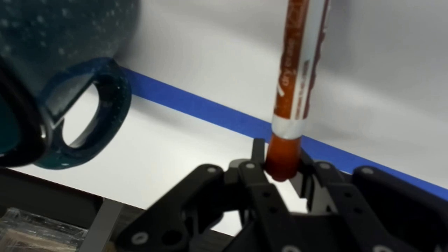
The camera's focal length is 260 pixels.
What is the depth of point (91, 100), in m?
0.206
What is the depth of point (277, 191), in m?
0.100
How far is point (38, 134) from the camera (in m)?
0.091
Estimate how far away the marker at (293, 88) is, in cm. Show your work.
Real size ≈ 1.7 cm
Opposite edges: (277, 86), (311, 91)
Size in pixels = √((311 − 277)² + (91 − 86)²) = 34 px
Distance from the camera = focal length × real size ÷ size in pixels = 260 × 1.7 ÷ 34 = 13.0 cm
